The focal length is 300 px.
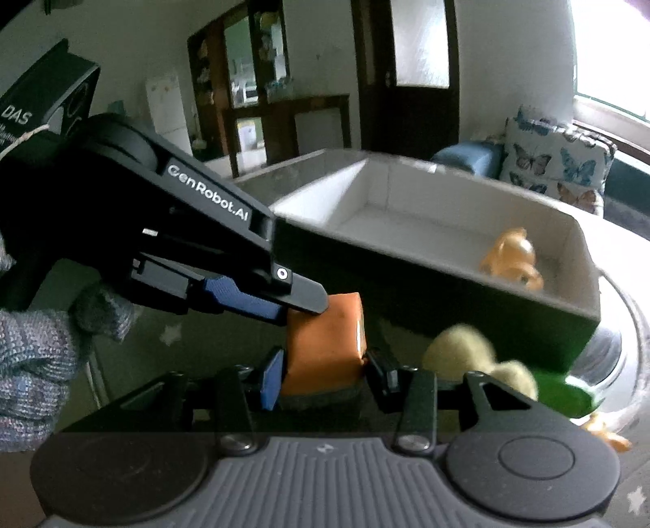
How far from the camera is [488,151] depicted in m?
1.246

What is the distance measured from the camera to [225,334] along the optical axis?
0.855 ft

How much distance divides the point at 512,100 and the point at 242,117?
2.040 meters

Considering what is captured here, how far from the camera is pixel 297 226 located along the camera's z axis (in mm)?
241

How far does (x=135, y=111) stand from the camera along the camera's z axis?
3.088 meters

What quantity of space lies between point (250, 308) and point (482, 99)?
2.033 meters

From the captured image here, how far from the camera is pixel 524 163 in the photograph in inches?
47.78

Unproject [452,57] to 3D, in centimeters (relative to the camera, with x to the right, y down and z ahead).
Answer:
(84.3, -147.8, 146.3)

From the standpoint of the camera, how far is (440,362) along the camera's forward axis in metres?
0.167

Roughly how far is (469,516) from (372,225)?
0.370 metres

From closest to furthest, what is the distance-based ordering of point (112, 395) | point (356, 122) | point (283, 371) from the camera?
point (283, 371) → point (112, 395) → point (356, 122)

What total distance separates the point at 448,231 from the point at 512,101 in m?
1.729

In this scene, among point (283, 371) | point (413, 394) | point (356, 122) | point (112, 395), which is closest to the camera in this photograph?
point (413, 394)

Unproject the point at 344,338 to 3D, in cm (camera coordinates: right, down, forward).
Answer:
(0.9, 2.7, 14.1)

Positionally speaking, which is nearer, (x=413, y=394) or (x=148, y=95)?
(x=413, y=394)

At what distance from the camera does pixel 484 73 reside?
1368 millimetres

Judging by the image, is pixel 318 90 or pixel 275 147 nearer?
pixel 318 90

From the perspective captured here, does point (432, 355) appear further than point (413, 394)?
Yes

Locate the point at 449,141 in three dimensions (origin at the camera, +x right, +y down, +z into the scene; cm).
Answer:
(90.0, -100.6, 189.1)

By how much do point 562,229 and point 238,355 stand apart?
1.181 feet

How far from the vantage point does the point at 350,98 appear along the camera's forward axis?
218.4cm

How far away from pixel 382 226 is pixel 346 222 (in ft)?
0.159

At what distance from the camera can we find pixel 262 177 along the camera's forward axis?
63.5 centimetres
